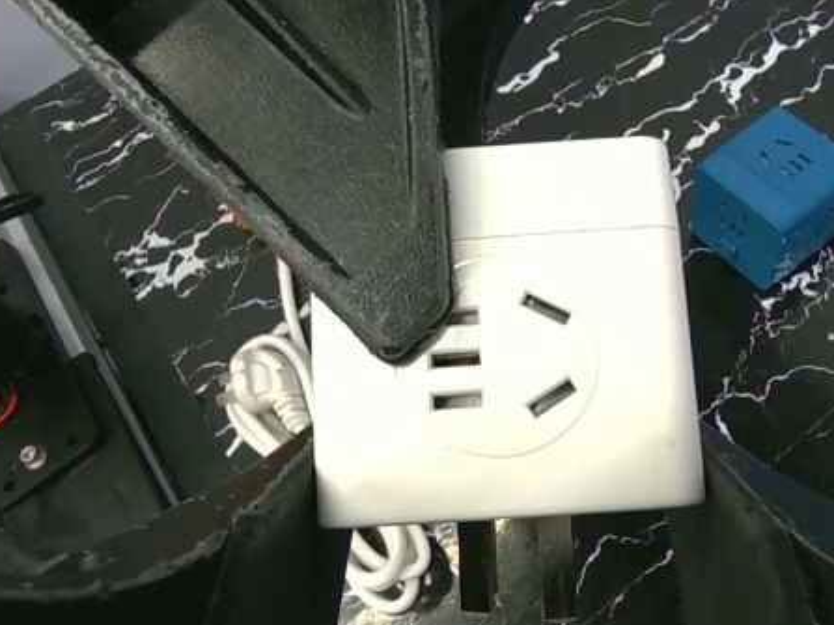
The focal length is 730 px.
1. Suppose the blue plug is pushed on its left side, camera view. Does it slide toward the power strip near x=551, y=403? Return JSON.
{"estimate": "no"}
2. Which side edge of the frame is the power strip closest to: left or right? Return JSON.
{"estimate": "right"}
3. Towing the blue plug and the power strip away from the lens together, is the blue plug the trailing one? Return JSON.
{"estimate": "no"}
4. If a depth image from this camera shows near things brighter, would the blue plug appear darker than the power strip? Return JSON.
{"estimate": "yes"}
